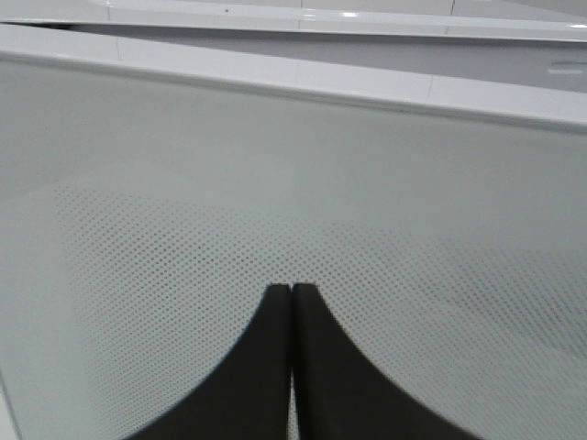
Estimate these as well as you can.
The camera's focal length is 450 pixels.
how far away is the point at x=204, y=398 from the point at x=225, y=418
Report lengths in inches.
-> 0.3 inches
Distance between the point at x=232, y=335 and the point at x=278, y=314 please
[A] 1.9 inches [B] 6.0 inches [C] 3.3 inches
-> C
In this picture, how far from the camera is the point at x=225, y=418?
[A] 15.7 inches [B] 4.6 inches [C] 8.5 inches [D] 2.5 inches
-> D
